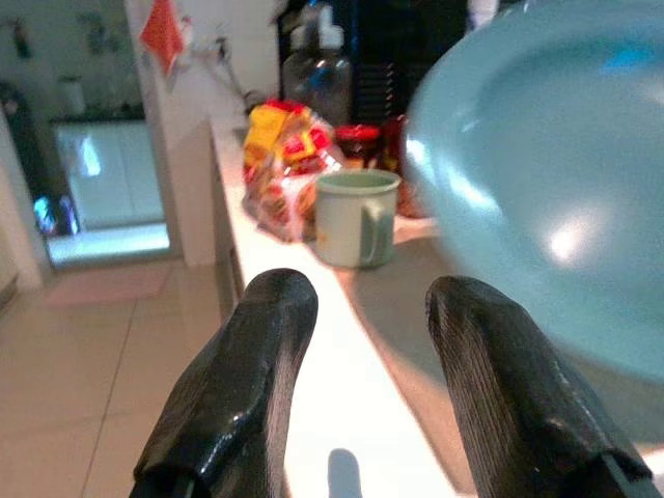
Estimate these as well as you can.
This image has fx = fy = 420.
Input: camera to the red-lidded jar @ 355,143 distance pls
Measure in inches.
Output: 20.6
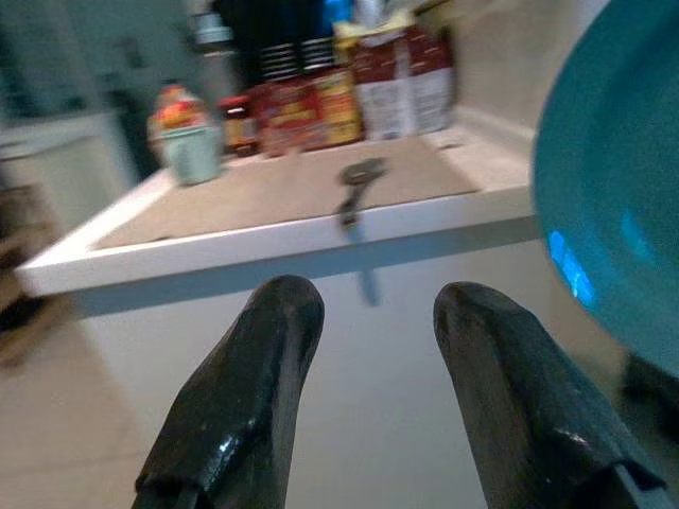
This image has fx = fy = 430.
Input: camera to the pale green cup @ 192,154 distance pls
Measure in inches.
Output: 24.5
